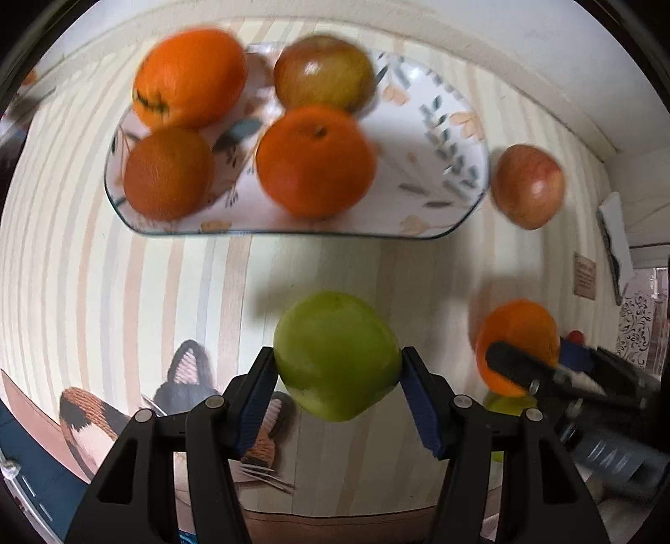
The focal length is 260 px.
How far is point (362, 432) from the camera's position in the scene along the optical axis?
0.16m

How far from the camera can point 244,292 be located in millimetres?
151

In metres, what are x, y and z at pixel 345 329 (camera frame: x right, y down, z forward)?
(0.003, 0.018, 0.097)

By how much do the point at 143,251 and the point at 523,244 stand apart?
0.994 ft

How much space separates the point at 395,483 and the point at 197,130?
29.4 centimetres

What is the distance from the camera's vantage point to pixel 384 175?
0.16 metres

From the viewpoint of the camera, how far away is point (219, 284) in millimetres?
149

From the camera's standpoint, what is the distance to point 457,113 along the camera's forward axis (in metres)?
0.15

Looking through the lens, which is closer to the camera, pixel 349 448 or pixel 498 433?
pixel 498 433

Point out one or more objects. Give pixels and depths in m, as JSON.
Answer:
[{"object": "striped tabletop", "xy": [125, 293], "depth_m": 0.139}]

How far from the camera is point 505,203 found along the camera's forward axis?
0.16 meters

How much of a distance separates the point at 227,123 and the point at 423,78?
6.06 inches

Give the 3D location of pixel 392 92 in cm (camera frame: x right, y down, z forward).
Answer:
(4.4, -15.0, 15.7)

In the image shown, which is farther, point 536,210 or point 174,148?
point 536,210

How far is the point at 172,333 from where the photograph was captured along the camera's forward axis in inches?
5.65

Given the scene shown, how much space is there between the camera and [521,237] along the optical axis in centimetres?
18.1

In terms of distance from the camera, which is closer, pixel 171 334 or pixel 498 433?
pixel 498 433

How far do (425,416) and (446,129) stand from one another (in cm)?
19.0
